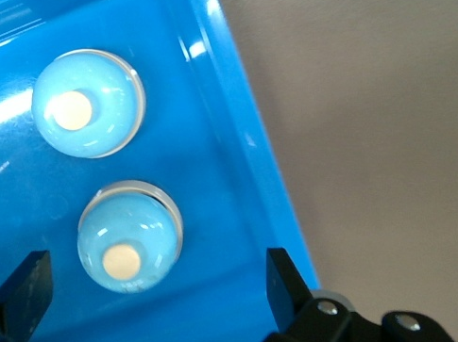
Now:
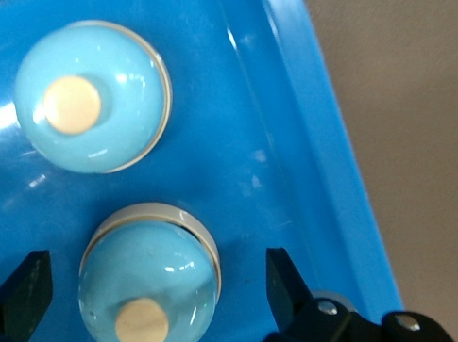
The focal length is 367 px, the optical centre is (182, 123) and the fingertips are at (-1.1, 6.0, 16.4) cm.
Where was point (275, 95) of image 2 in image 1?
[217, 100]
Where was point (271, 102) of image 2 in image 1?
[216, 105]
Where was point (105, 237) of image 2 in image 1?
[97, 205]
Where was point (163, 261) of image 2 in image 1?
[139, 221]
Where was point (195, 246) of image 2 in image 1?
[162, 211]
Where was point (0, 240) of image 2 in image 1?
[18, 209]
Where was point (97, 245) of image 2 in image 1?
[91, 210]
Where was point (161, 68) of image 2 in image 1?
[134, 80]
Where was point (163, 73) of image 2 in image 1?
[137, 84]
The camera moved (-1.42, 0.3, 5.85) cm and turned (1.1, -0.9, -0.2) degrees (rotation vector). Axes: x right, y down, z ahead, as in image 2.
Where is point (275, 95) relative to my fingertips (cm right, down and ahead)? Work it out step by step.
Match in image 1: (217, 100)
Lens distortion: small
Corrected for the turn = (217, 100) rotated by (-1.1, 0.9, 0.2) degrees = (223, 107)
Disparity in x = 223 − 275 = -52 px
Pixels from centre = 223 − 182 = 41 px
Depth = (focal length × move right − pixels from centre × move ahead) / disparity = (367 × (-1.42) − 41 × 5.85) / (-52) = (-521.14 − 239.85) / (-52) = -760.99 / (-52) = 14.6 cm
Right of the camera = (x − centre x) × depth / focal length = (275 − 182) × 14.6 / 367 = 3.7 cm
Down from the camera = (y − centre y) × depth / focal length = (95 − 123) × 14.6 / 367 = -1.1 cm
Offset = (right, down, depth) − fingertips = (3.7, -1.1, 14.6) − (-1.1, 6.0, 16.4) = (4.8, -7.1, -1.8) cm
Between the fingers? no
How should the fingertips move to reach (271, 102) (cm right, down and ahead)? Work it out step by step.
Match in image 1: (216, 105)
Lens distortion: small
Corrected for the turn = (216, 105) rotated by (-1.1, 0.9, 0.2) degrees = (222, 112)
Disparity in x = 222 − 271 = -49 px
Pixels from centre = 222 − 182 = 40 px
Depth = (focal length × move right − pixels from centre × move ahead) / disparity = (367 × (-1.42) − 40 × 5.85) / (-49) = (-521.14 − 234) / (-49) = -755.14 / (-49) = 15.4 cm
Right of the camera = (x − centre x) × depth / focal length = (271 − 182) × 15.4 / 367 = 3.7 cm
Down from the camera = (y − centre y) × depth / focal length = (102 − 123) × 15.4 / 367 = -0.9 cm
Offset = (right, down, depth) − fingertips = (3.7, -0.9, 15.4) − (-1.1, 6.0, 16.4) = (4.8, -6.9, -1.0) cm
Between the fingers? no
